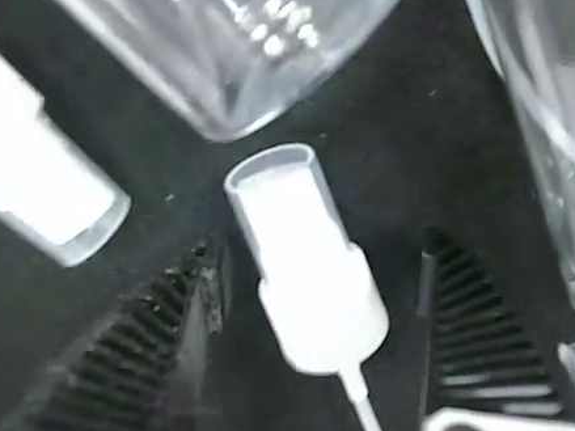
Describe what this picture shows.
White spray pump tops with clear caps and some clear containers lie on a dark surface, with a gripper's black ridged fingers reaching in from the bottom.
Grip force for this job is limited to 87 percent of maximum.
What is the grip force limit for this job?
The grip force limit is 87 percent of maximum.
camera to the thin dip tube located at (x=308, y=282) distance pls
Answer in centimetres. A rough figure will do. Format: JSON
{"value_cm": 12}
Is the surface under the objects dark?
Yes, it's dark.
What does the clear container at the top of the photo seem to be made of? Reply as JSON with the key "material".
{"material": "clear plastic"}
